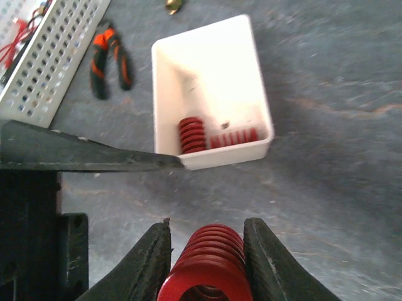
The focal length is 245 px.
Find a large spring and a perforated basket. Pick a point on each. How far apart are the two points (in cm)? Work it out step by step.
Large spring: at (210, 266), depth ≈ 7.2 cm
Perforated basket: at (44, 56), depth ≈ 34.8 cm
Difference across the image ≈ 28.2 cm
Depth difference = 34.8 − 7.2 = 27.6 cm
Distance = √(difference across the image² + depth difference²) = √(28.2² + 27.6²) = 39.5 cm
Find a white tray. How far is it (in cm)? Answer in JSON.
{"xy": [166, 94], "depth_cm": 27.6}
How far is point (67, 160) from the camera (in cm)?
11.4
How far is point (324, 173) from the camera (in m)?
0.251
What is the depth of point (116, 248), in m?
0.289
